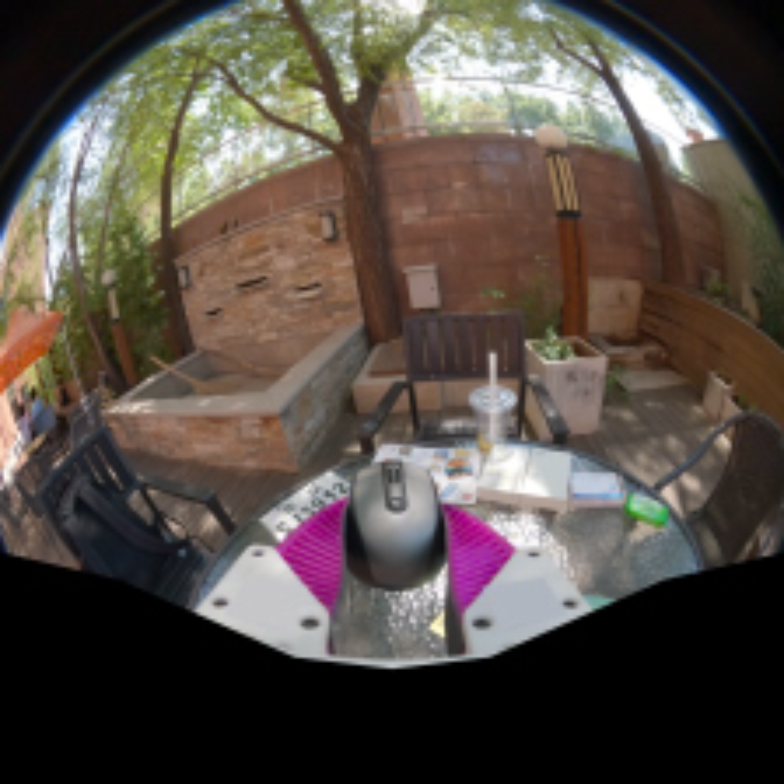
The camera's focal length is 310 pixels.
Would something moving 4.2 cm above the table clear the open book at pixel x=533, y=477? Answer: yes
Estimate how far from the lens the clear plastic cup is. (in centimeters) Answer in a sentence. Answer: The clear plastic cup sits about 52.3 cm away.
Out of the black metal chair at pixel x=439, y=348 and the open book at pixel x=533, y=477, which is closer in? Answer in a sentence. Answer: The open book is closer to the camera.
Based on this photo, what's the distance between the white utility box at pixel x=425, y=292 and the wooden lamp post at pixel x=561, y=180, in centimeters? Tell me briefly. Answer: About 187.4 cm.
